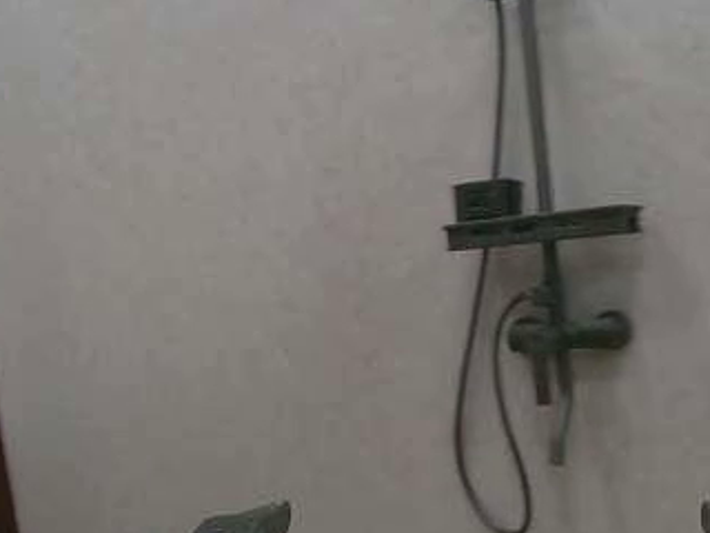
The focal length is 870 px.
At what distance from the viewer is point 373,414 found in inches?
61.59

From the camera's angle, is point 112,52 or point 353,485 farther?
point 112,52

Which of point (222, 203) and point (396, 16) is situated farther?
point (222, 203)

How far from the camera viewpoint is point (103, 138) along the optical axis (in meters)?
1.887

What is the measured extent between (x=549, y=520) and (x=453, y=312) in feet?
1.251

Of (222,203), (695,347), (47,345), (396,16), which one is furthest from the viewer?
(47,345)

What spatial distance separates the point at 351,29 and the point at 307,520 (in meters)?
0.907

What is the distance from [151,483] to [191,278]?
466mm

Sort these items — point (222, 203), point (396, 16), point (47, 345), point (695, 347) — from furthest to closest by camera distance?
point (47, 345) > point (222, 203) > point (396, 16) > point (695, 347)

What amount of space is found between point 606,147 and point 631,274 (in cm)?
19.5

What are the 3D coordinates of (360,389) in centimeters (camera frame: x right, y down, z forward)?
(1.2, 22.4, 157.6)

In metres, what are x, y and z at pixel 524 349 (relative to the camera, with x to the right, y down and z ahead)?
(0.267, 0.131, 1.343)

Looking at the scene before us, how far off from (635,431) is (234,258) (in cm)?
83.0

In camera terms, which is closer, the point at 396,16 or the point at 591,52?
the point at 591,52

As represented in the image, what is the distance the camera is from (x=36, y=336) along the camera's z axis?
2064mm

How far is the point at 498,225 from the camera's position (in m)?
1.270

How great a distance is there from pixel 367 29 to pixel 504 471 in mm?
785

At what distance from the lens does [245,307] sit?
67.36 inches

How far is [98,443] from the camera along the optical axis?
6.495 feet

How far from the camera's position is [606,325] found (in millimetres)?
1279

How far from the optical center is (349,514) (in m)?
1.611

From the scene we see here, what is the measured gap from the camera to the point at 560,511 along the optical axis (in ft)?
4.519

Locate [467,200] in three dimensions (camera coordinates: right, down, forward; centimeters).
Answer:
(16.8, -9.7, 129.5)
